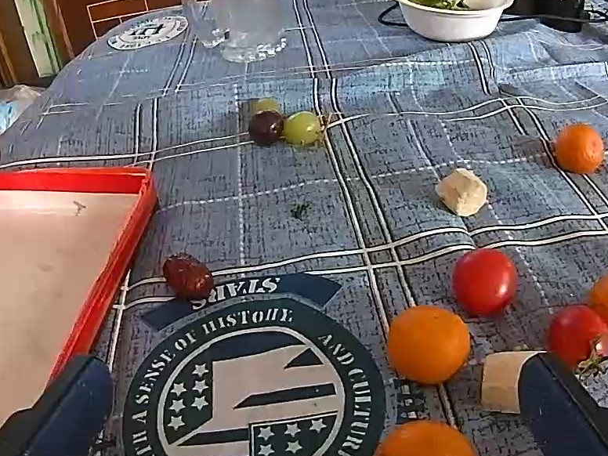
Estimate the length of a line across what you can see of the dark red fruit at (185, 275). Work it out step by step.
Physical span ≈ 2.9 cm
Endpoints: (168, 257), (206, 296)
Span in the image = √((206 - 168)² + (296 - 257)²) = 54 px
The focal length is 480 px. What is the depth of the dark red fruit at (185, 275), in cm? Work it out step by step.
Depth = focal length · physical span / span in the image = 480 · 2.9 / 54 = 25.8 cm
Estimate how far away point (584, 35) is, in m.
0.53
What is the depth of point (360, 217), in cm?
29.1
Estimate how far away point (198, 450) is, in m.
0.18
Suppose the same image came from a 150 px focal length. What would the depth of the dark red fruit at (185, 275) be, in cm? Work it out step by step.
Depth = focal length · physical span / span in the image = 150 · 2.9 / 54 = 8.1 cm
